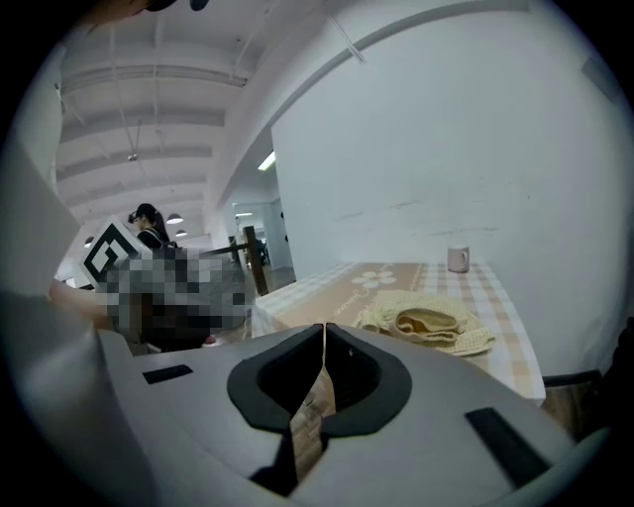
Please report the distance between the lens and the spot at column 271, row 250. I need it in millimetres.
4516 millimetres

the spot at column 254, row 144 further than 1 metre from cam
yes

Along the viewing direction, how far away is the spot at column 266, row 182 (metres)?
4.073 metres

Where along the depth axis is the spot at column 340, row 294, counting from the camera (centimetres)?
50.1 centimetres

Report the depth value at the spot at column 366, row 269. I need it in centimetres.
71.1 centimetres

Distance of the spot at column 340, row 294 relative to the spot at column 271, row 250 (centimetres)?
430.8 centimetres

